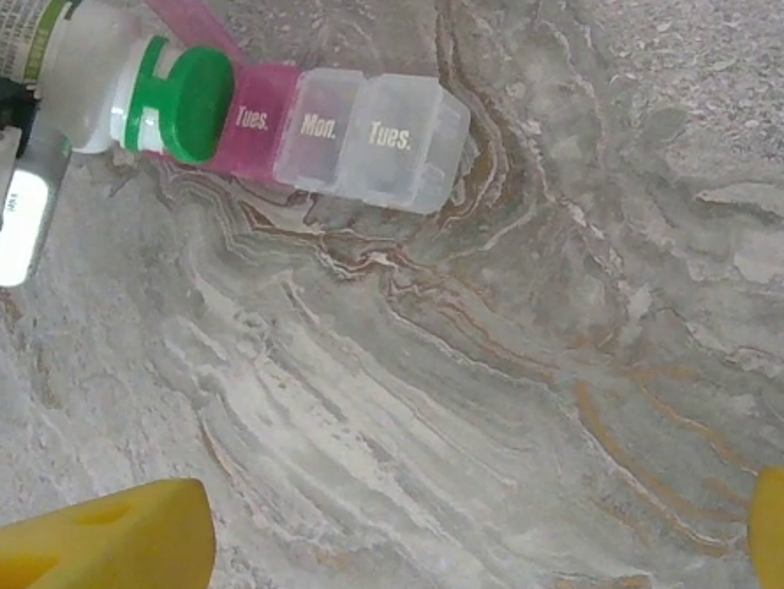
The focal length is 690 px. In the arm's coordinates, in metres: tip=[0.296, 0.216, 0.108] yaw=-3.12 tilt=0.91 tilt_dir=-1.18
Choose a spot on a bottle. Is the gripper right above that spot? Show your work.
Bottle: at (111, 82)
Spot straight below the gripper: (635, 513)
Offset right in the image ≈ -0.134 m
Offset up in the image ≈ 0.127 m
Image right, in the arm's axes = (cos(yaw), sin(yaw)) = (cos(-3.12), sin(-3.12)) = (-1.000, -0.022)
Image up, in the arm's axes = (-sin(yaw), cos(yaw)) = (0.022, -1.000)
Move = offset right * image right + offset up * image up = -0.134 * (-1.000, -0.022) + 0.127 * (0.022, -1.000) = (0.137, -0.124) m
Goal = tip + move = (0.296, 0.216) + (0.137, -0.124) = (0.433, 0.092) m
Distance to move = sqrt(0.137^2 + (-0.124)^2) = 0.185 m
Lined up (within 0.02 m)? 0.185 >= 0.02, so no
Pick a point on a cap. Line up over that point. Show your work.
Cap: at (185, 87)
Spot straight below the gripper: (635, 513)
Offset right in the image ≈ -0.117 m
Offset up in the image ≈ 0.129 m
Image right, in the arm's axes = (cos(yaw), sin(yaw)) = (cos(-3.12), sin(-3.12)) = (-1.000, -0.022)
Image up, in the arm's axes = (-sin(yaw), cos(yaw)) = (0.022, -1.000)
Move = offset right * image right + offset up * image up = -0.117 * (-1.000, -0.022) + 0.129 * (0.022, -1.000) = (0.120, -0.126) m
Goal = tip + move = (0.296, 0.216) + (0.120, -0.126) = (0.416, 0.090) m
Distance to move = sqrt(0.120^2 + (-0.126)^2) = 0.174 m
Already lined up (within 0.02 m)? 0.174 >= 0.02, so no
